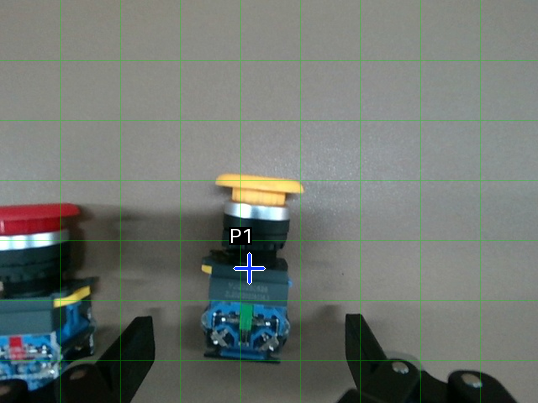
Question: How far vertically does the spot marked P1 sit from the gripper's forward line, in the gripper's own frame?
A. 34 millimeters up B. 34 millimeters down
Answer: A

